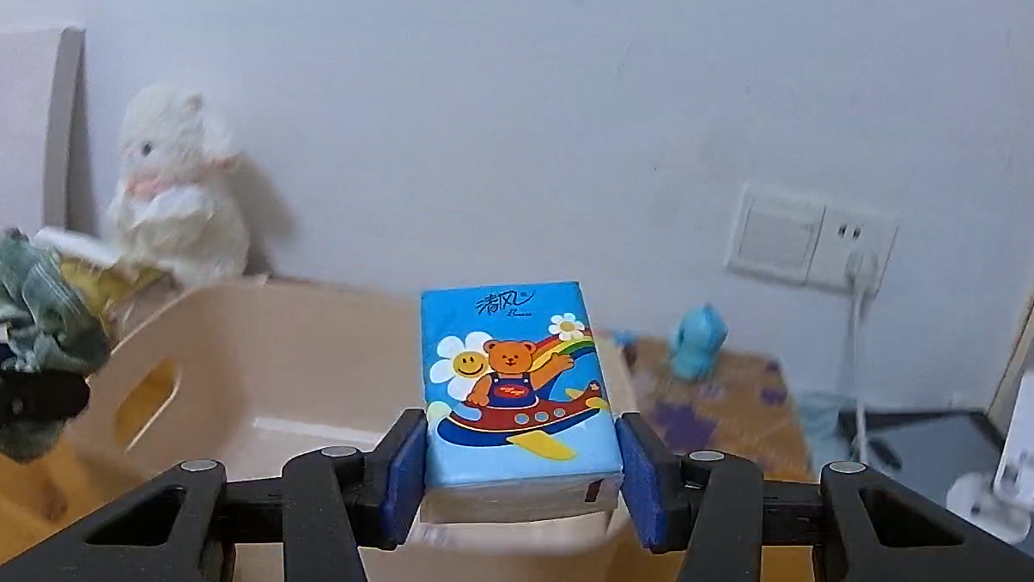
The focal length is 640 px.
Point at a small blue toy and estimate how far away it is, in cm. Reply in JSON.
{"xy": [694, 349], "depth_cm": 59.3}
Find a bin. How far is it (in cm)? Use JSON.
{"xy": [251, 376], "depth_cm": 45.1}
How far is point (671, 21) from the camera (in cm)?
55.1
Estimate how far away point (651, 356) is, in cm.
64.0
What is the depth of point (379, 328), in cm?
43.4
